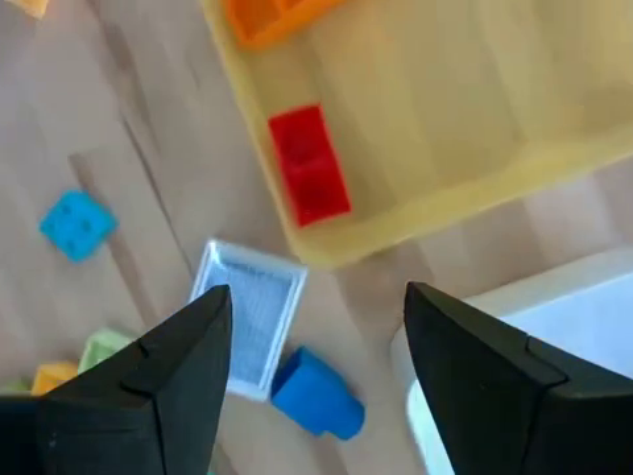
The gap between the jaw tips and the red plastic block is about 142 mm.
